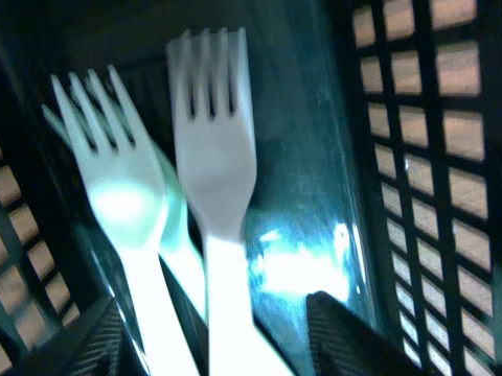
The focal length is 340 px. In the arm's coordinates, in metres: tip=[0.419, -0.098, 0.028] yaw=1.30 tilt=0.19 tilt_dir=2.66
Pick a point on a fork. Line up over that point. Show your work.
Fork: at (210, 89)
Where the gripper would land: (216, 251)
Error right in the image: about -0.003 m
Error up in the image: about 0.059 m
Image right, in the arm's axes = (cos(yaw), sin(yaw)) = (cos(1.30), sin(1.30)) = (0.267, 0.964)
Image up, in the arm's axes = (-sin(yaw), cos(yaw)) = (-0.964, 0.267)
Move = error right * image right + error up * image up = -0.003 * (0.267, 0.964) + 0.059 * (-0.964, 0.267) = (-0.058, 0.013) m
New position = tip + move = (0.419, -0.098) + (-0.058, 0.013) = (0.361, -0.085) m
Distance to move = sqrt((-0.058)^2 + 0.013^2) = 0.059 m
Lined up to begin with (within 0.02 m)? 0.059 >= 0.02, so no
